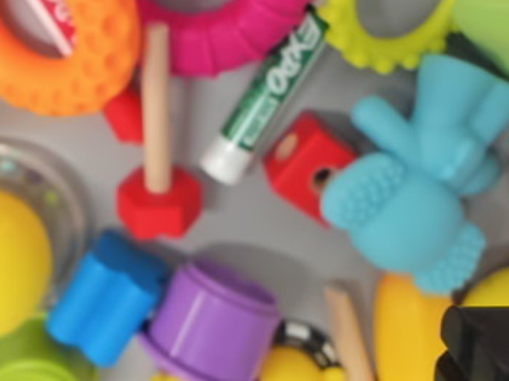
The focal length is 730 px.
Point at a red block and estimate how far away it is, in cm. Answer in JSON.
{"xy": [309, 154], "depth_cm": 29.2}
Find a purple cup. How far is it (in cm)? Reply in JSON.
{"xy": [209, 335], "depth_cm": 29.9}
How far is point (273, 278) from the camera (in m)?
0.343
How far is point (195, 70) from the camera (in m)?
0.293
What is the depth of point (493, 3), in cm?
26.5
